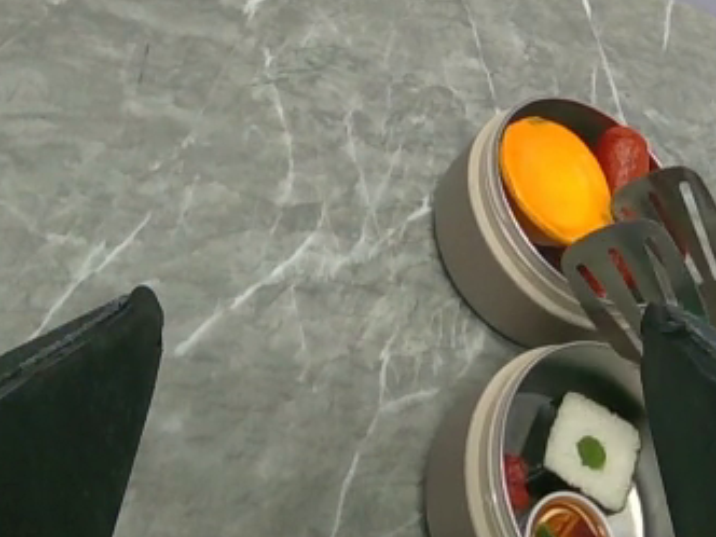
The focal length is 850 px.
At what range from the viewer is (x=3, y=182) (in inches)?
12.52

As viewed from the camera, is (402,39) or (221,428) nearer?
(221,428)

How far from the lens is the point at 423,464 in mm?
340

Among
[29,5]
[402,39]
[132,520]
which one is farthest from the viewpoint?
[402,39]

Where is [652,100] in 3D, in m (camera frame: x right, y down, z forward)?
(0.188, -0.107, 0.520)

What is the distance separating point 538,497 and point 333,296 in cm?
11.5

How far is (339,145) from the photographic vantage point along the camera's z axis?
393 millimetres

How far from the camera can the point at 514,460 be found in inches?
12.19

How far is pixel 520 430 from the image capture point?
34.6cm

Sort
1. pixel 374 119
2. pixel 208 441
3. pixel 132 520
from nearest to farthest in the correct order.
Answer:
pixel 132 520
pixel 208 441
pixel 374 119

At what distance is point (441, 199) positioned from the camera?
0.387 m

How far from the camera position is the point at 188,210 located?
345mm

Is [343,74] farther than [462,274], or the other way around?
[343,74]

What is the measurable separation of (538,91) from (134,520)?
0.315 meters

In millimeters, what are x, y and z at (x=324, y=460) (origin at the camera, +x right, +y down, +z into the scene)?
(-12, 72, 324)

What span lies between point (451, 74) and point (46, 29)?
0.202 metres

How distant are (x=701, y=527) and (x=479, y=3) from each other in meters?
0.420

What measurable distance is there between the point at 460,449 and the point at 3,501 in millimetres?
221

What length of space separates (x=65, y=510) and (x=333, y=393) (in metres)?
0.221

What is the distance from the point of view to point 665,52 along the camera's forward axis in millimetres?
552

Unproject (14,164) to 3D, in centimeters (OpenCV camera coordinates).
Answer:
(-12.7, -3.9, 32.3)

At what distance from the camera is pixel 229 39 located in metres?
0.393

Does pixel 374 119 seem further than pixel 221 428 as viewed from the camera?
Yes
